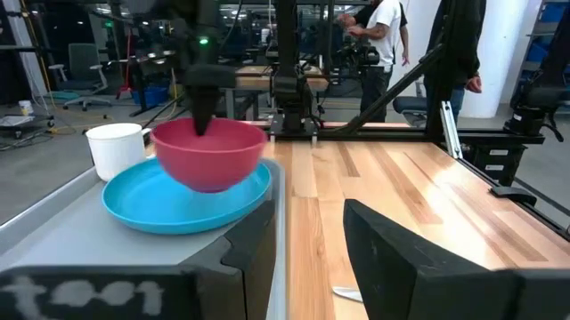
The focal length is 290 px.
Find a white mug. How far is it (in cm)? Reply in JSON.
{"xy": [116, 139], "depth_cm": 50.2}
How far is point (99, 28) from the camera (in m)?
4.133
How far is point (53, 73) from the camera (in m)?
3.948
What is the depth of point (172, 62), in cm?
39.4
